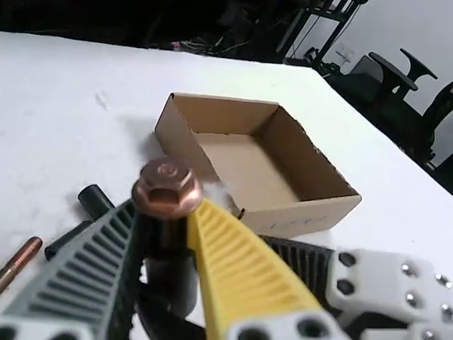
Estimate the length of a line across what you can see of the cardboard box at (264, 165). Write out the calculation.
True size ≈ 19.4 cm
Endpoints: (181, 92), (332, 226)
Size in pixels = √((332 − 181)² + (226 − 92)²) = 202 px
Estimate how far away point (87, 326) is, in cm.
7.1
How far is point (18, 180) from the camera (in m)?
0.275
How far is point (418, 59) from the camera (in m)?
2.535
